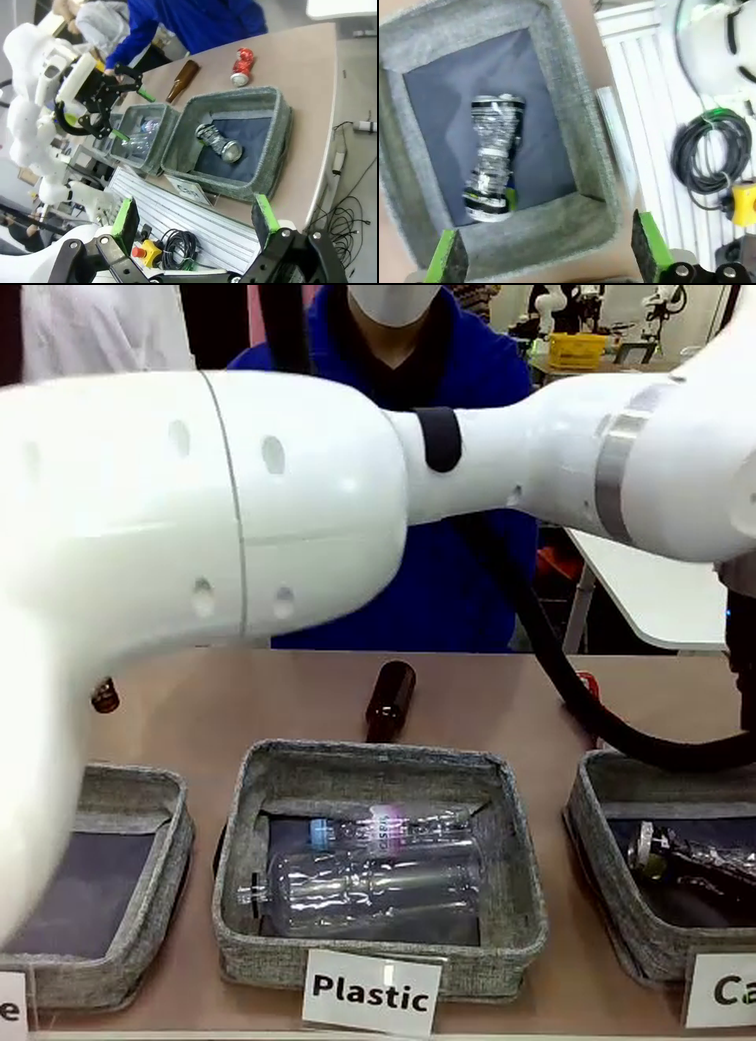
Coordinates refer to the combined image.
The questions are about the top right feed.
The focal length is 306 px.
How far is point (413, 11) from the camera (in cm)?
26.6
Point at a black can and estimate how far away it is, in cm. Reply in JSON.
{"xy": [492, 157], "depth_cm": 31.4}
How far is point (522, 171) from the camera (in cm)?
35.7
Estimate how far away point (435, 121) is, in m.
0.350
